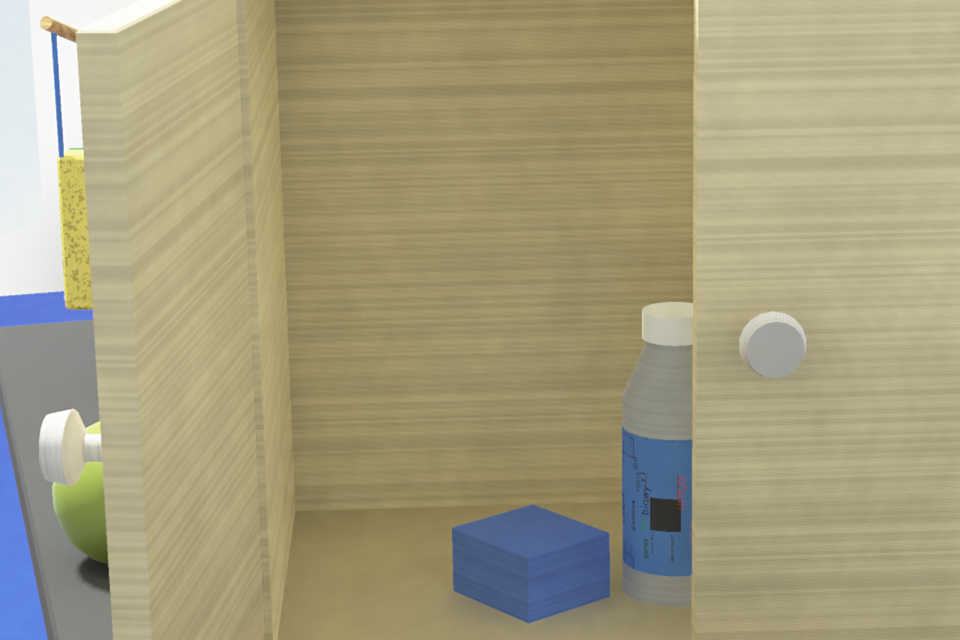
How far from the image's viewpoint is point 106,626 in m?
1.09

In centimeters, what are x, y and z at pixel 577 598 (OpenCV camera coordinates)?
(4.5, 12.9, 108.2)

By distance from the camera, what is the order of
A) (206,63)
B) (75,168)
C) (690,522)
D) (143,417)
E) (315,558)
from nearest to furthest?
(143,417), (206,63), (690,522), (315,558), (75,168)

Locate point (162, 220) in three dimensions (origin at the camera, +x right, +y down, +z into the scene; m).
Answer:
(-0.114, -0.036, 0.836)

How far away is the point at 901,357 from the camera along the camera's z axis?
3.233 ft

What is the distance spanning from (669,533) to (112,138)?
39.2 cm

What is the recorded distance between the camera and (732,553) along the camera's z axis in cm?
100.5

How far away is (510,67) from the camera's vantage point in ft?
3.83

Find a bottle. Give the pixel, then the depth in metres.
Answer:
(659,460), 1.065 metres

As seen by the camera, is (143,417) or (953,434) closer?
(143,417)

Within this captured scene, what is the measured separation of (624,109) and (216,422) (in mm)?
340

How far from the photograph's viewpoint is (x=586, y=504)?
1225 mm

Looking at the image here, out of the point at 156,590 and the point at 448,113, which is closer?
the point at 156,590

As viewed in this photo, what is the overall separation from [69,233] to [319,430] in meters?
0.30

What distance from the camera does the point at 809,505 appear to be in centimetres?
100.1

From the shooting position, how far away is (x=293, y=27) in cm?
116.0

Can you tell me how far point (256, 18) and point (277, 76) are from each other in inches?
5.69

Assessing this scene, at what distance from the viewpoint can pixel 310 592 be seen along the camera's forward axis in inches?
43.63
